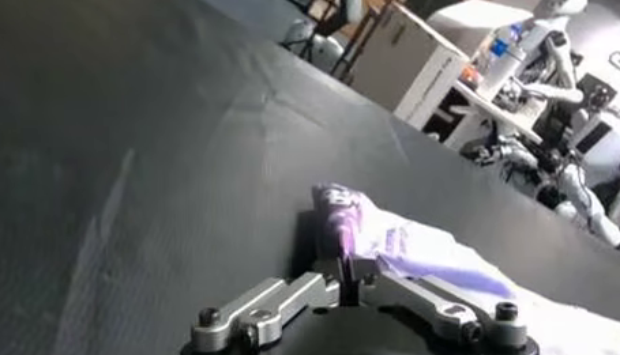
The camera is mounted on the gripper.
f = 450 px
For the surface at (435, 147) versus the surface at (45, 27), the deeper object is the surface at (435, 147).
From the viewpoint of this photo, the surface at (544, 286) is 43.0 centimeters away.
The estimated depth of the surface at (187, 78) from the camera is 36.1 centimeters.
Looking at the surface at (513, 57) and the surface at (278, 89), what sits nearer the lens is the surface at (278, 89).
